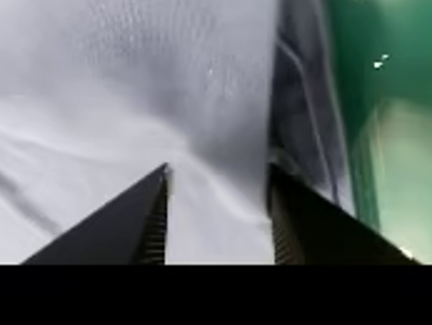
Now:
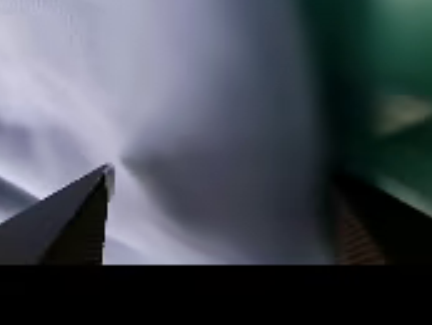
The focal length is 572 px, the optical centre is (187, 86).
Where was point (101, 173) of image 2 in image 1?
on the gripper
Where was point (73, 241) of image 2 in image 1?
on the gripper
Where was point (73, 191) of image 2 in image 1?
on the gripper
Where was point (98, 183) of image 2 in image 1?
on the gripper
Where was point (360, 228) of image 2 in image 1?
on the gripper
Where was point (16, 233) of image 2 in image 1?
on the gripper
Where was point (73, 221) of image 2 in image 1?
on the gripper
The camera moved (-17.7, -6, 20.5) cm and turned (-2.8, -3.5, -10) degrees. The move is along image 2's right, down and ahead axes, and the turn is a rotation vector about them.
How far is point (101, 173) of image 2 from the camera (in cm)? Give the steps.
In image 1: it moves with the camera, so can't triangulate
Depth by eye ≈ 18.7 cm
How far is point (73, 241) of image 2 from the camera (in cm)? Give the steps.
In image 1: it moves with the camera, so can't triangulate
Depth by eye ≈ 16.0 cm
